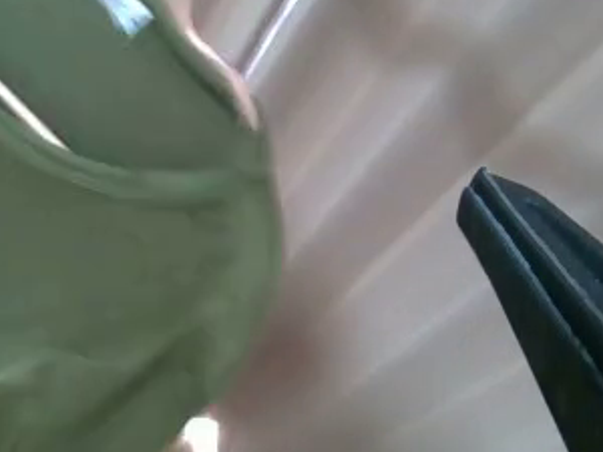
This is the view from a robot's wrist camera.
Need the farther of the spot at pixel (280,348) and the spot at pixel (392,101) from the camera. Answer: the spot at pixel (280,348)
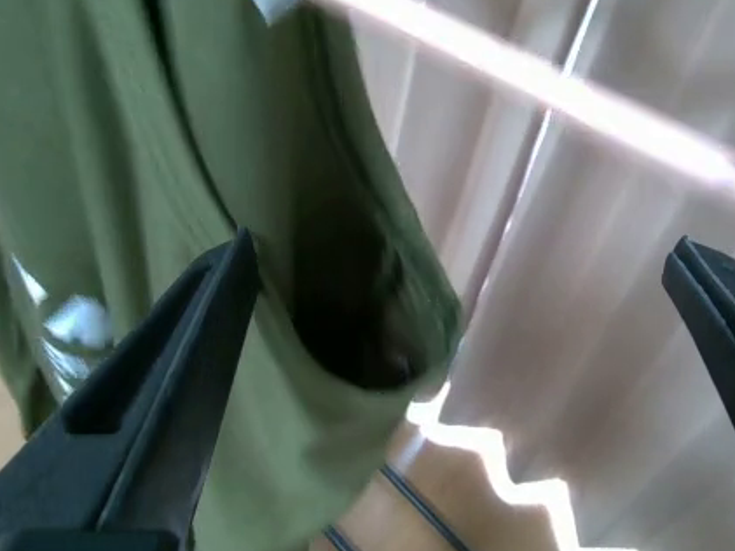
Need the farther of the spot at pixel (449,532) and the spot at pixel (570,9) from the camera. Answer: the spot at pixel (449,532)
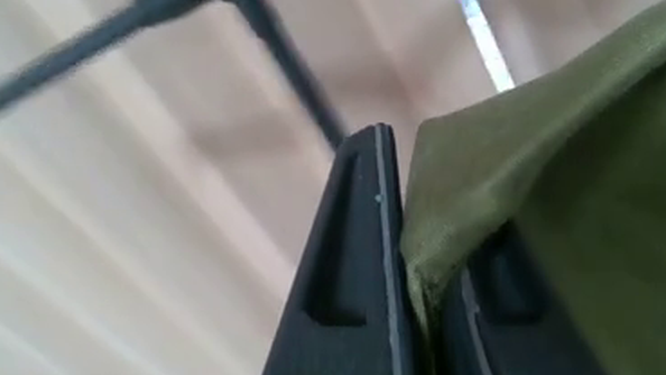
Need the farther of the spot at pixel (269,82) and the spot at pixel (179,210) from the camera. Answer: the spot at pixel (179,210)
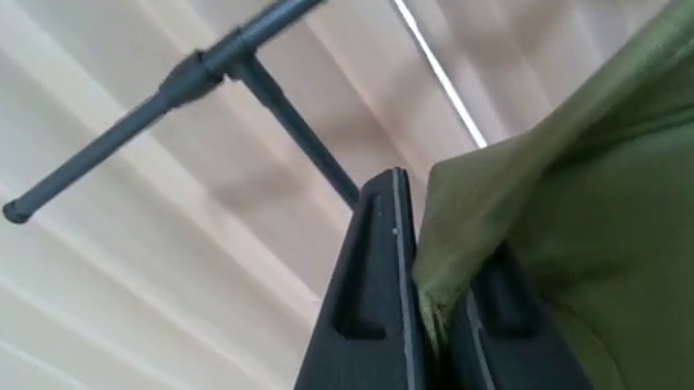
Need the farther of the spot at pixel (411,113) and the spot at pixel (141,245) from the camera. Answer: the spot at pixel (141,245)
